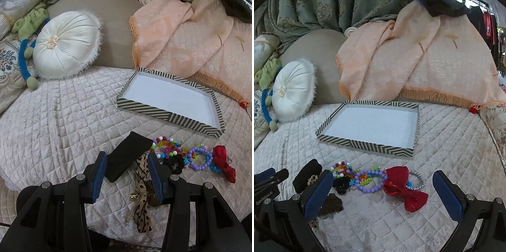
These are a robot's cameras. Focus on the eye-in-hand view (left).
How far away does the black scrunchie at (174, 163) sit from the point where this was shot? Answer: 21.8 cm
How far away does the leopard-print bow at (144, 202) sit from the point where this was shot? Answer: 16.6 cm
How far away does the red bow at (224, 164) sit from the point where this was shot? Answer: 18.6 cm
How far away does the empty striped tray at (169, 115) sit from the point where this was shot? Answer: 29.1 cm
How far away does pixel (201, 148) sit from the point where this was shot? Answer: 23.8 cm
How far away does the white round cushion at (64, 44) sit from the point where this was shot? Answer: 36.7 cm
